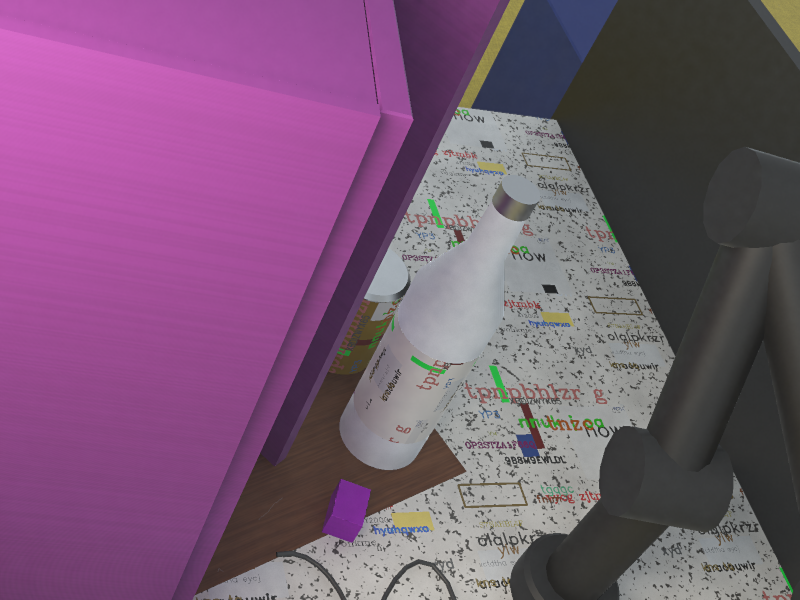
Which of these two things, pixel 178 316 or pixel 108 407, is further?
pixel 108 407

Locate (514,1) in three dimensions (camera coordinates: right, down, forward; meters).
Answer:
(0.365, -0.950, 3.535)

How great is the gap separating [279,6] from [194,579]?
37.5cm

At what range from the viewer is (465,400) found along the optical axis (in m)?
1.053

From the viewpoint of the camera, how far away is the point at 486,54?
128.05 inches

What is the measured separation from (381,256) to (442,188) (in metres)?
0.516

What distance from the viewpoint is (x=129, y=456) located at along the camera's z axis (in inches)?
22.34

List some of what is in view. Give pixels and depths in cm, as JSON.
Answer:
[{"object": "bottle", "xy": [436, 336], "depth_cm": 84.4}]

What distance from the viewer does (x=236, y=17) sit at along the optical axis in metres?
0.433

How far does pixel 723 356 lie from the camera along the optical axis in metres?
0.759

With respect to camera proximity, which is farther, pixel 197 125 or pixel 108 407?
pixel 108 407

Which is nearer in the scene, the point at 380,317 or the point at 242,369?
the point at 242,369

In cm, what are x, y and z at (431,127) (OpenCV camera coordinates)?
(1.9, -10.5, 67.5)

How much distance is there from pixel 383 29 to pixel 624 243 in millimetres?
878

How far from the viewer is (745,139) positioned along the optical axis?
3.684 ft

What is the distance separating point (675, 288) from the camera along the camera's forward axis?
1212mm

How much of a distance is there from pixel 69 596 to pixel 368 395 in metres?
0.323

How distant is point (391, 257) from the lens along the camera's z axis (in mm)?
982
